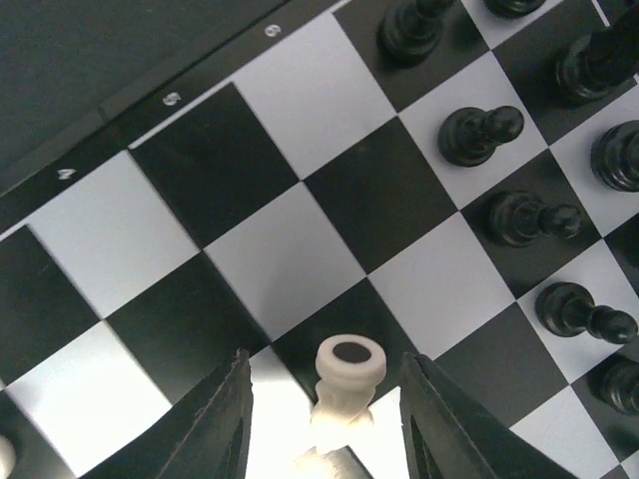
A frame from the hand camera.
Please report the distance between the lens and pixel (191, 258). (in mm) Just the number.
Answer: 104
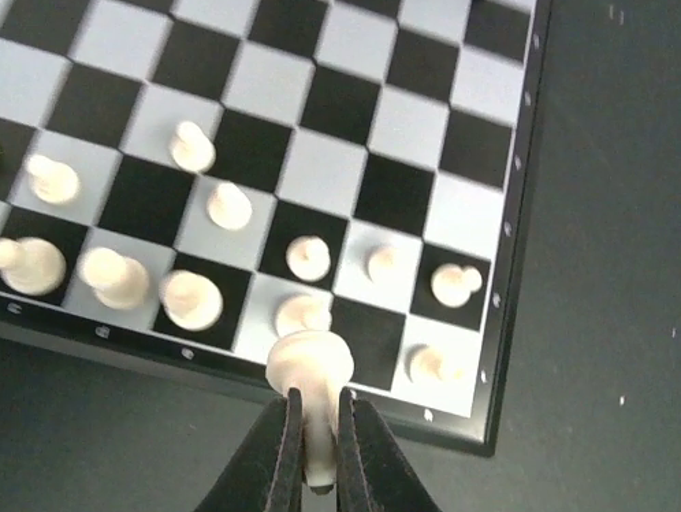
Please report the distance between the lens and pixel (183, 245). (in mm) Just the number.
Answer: 203
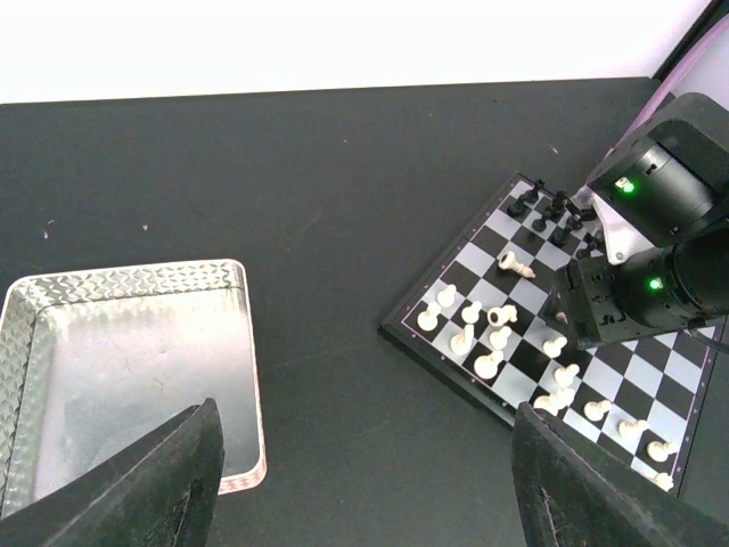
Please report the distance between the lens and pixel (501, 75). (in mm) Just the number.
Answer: 708
